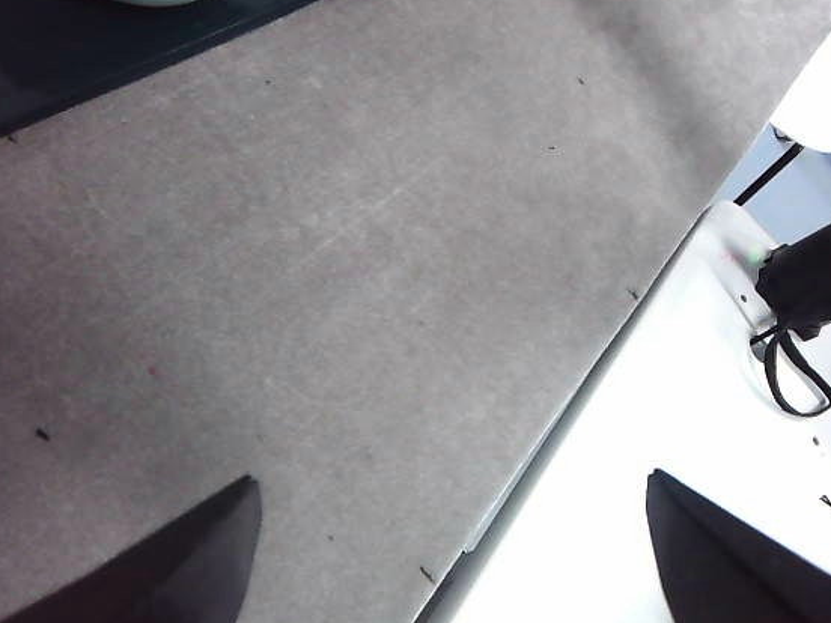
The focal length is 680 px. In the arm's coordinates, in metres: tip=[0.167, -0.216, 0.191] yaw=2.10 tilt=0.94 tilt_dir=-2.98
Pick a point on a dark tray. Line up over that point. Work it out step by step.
Dark tray: pixel (47, 44)
Spot straight below the gripper: (261, 600)
Gap right in the picture ≈ -0.124 m
Gap up in the picture ≈ 0.212 m
Picture right, in the arm's axes = (cos(yaw), sin(yaw)) = (cos(2.10), sin(2.10)) = (-0.505, 0.863)
Picture up, in the arm's axes = (-sin(yaw), cos(yaw)) = (-0.863, -0.505)
Move = gap right × picture right + gap up × picture up = -0.124 × (-0.505, 0.863) + 0.212 × (-0.863, -0.505) = (-0.120, -0.214) m
Target = tip + move = (0.167, -0.216) + (-0.120, -0.214) = (0.047, -0.430) m
Distance to move = √((-0.120)² + (-0.214)²) = 0.245 m
Lined up before the move (within 0.02 m)? 0.245 ≥ 0.02, so no
